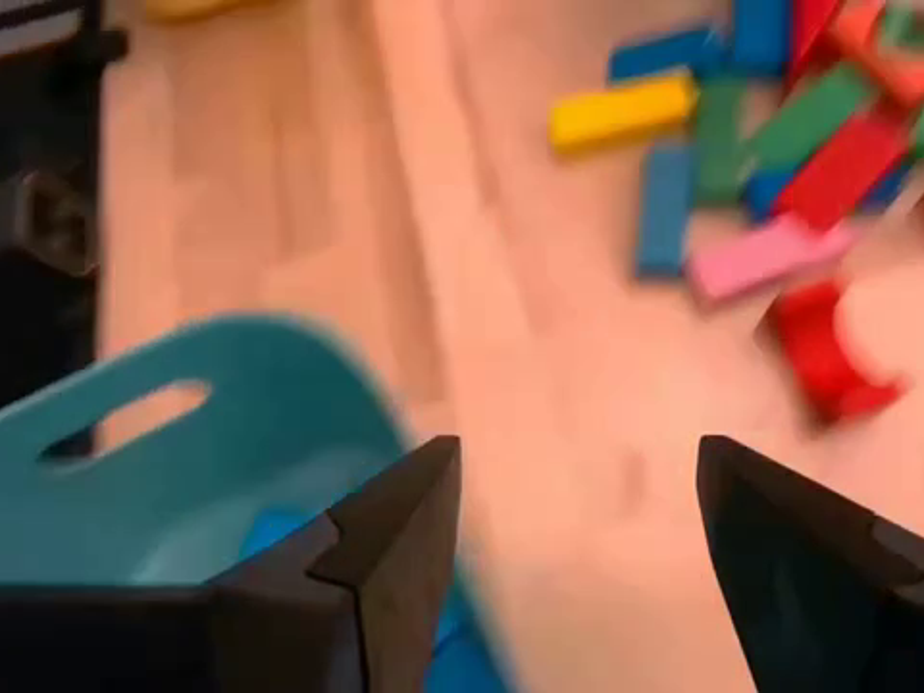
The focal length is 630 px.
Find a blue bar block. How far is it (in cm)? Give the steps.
Pixel: (672, 156)
Opposite edges: (642, 208), (690, 212)
Apparent size = sqrt((690 - 642)^2 + (212 - 208)^2) = 48 px
Real size ≈ 2.4 cm
Distance from the camera = focal length * real size / apparent size = 630 * 2.4 / 48 = 31.5 cm
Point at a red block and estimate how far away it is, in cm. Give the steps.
Pixel: (865, 151)
Opposite edges: (821, 149), (865, 194)
Apparent size = sqrt((865 - 821)^2 + (194 - 149)^2) = 63 px
Real size ≈ 3.0 cm
Distance from the camera = focal length * real size / apparent size = 630 * 3.0 / 63 = 30.0 cm
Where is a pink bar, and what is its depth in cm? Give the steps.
Pixel: (782, 249)
Opposite edges: (690, 280), (844, 225)
Apparent size = sqrt((844 - 690)^2 + (280 - 225)^2) = 164 px
Real size ≈ 7.8 cm
Distance from the camera = focal length * real size / apparent size = 630 * 7.8 / 164 = 30.0 cm
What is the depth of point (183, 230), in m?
0.36
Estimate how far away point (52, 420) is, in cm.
20.5
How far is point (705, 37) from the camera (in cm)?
33.5
